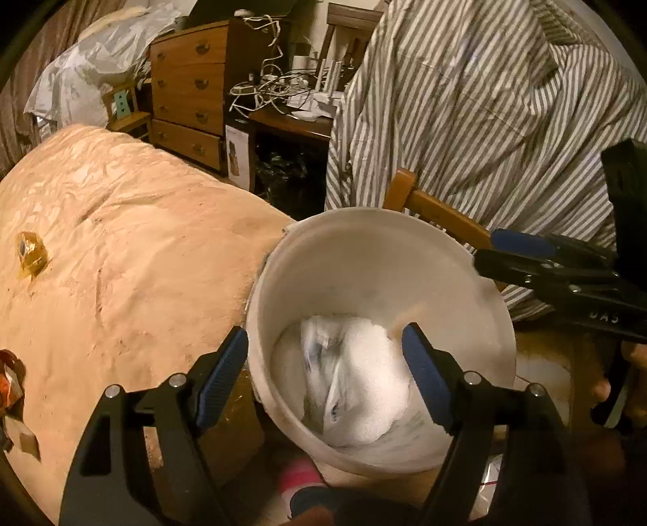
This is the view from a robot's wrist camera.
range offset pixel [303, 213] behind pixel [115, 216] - 62.1 centimeters
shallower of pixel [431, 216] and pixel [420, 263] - Pixel [420, 263]
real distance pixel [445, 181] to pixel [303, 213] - 48.6 centimeters
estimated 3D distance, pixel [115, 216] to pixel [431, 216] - 46.6 centimeters
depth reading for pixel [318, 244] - 25.4 centimeters
